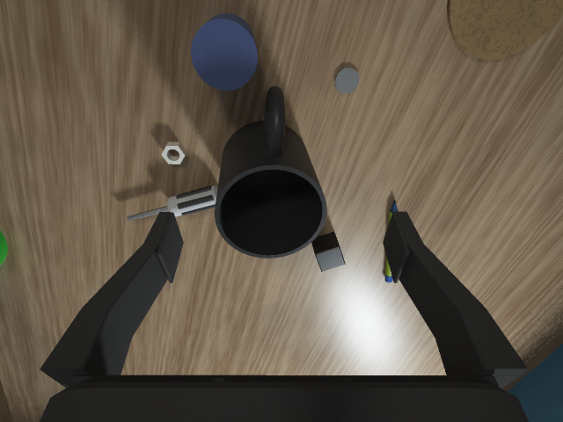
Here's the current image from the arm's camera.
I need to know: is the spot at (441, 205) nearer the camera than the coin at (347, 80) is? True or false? false
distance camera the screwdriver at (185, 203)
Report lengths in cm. approx. 28.2 centimetres
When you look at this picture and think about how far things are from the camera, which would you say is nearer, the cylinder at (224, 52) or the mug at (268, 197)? the cylinder
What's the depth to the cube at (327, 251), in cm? approx. 31.8 centimetres
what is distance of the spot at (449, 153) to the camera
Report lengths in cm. approx. 30.0 centimetres
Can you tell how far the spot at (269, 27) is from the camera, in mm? approx. 231 millimetres
